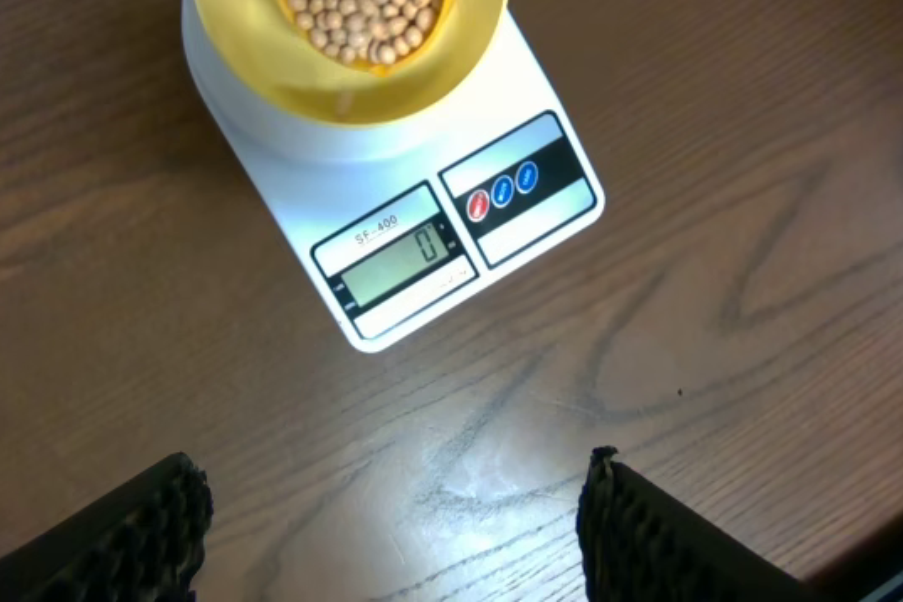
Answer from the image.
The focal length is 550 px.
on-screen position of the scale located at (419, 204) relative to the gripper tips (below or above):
above
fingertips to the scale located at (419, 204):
7.5 inches
